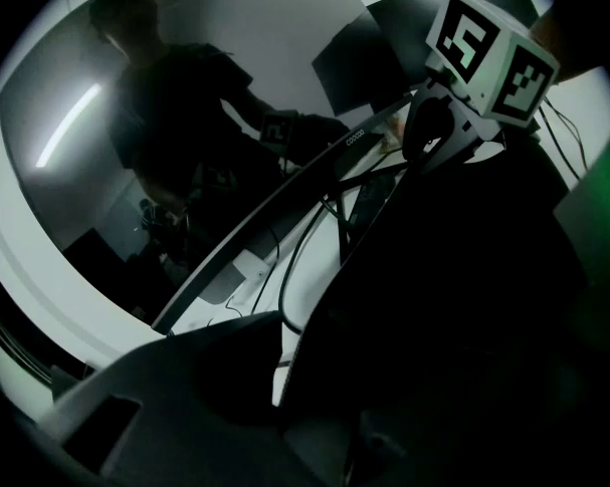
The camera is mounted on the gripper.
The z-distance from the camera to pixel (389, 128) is 11.9 in.
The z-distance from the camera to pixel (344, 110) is 5.6 in.
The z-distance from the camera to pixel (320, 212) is 9.4 in.
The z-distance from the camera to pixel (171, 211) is 3.4 in.
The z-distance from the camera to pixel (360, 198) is 8.4 in.
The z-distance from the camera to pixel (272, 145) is 4.5 in.
